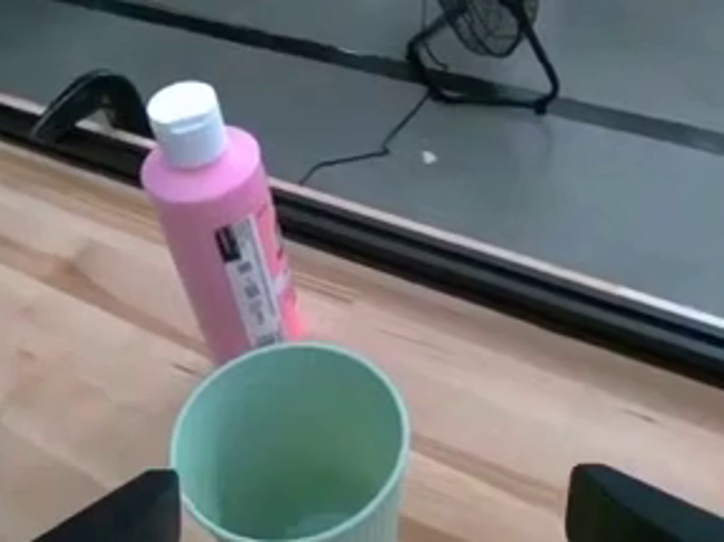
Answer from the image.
Query: Report the depth value at the white cap at <185, 114>. [cm]
Result: 30.8 cm
Query: How wide should I open the fingers to get around the white cap at <185, 114>? [cm]
Result: 2.7 cm
Query: what depth is the pink bottle at
[cm]
Result: 32.1 cm
Query: If you stretched a string from the white cap at <185, 114> straight to the pink bottle at <203, 170>, how long would it be? [cm]
Result: 2.3 cm
